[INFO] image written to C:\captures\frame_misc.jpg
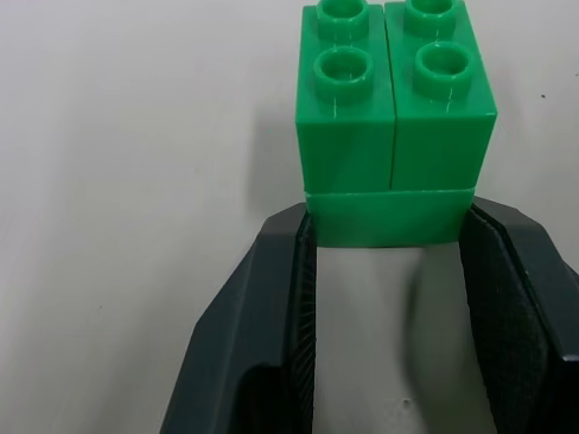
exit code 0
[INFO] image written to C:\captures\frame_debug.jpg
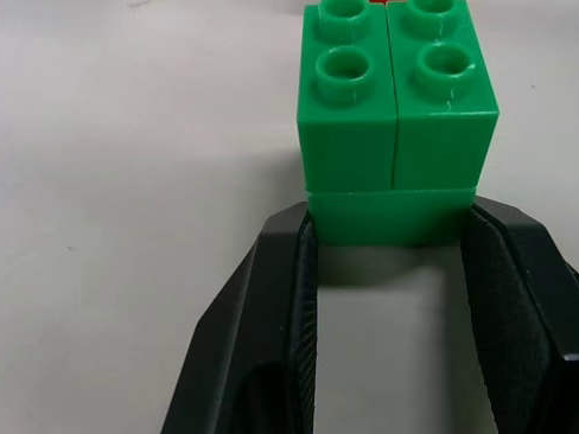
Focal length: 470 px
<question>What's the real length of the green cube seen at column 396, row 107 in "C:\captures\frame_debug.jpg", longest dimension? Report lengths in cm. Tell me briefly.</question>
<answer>Approximately 4.8 cm.</answer>
